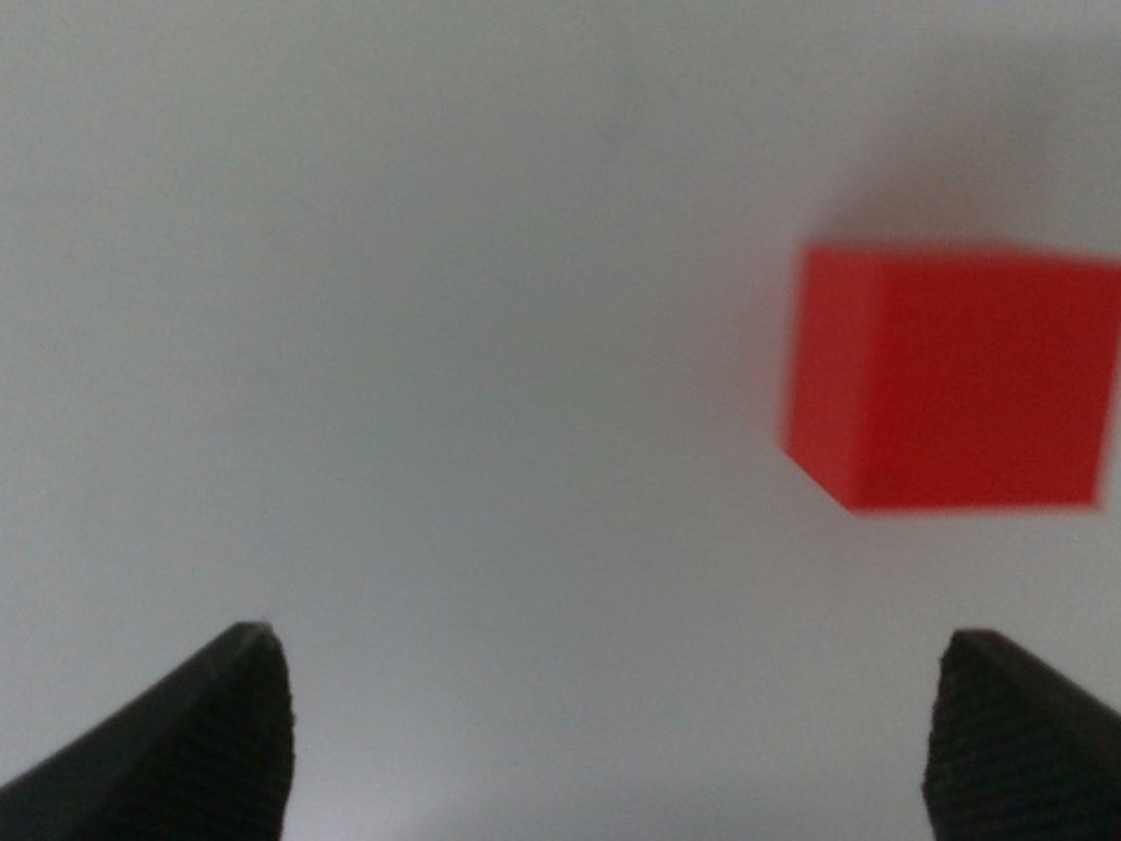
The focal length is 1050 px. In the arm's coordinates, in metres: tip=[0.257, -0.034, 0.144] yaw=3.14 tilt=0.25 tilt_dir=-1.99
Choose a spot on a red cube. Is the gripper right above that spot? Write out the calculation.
Red cube: at (961, 379)
Going straight down, the gripper lands at: (526, 500)
Offset right in the picture ≈ 0.078 m
Offset up in the picture ≈ 0.030 m
Picture right, in the arm's axes = (cos(yaw), sin(yaw)) = (cos(3.14), sin(3.14)) = (-1.000, 0.002)
Picture up, in the arm's axes = (-sin(yaw), cos(yaw)) = (-0.002, -1.000)
Move = offset right × picture right + offset up × picture up = 0.078 × (-1.000, 0.002) + 0.030 × (-0.002, -1.000) = (-0.078, -0.030) m
New position = tip + move = (0.257, -0.034) + (-0.078, -0.030) = (0.179, -0.064) m
Length of the move = √((-0.078)² + (-0.030)²) = 0.084 m
Lined up (within 0.02 m)? 0.084 ≥ 0.02, so no
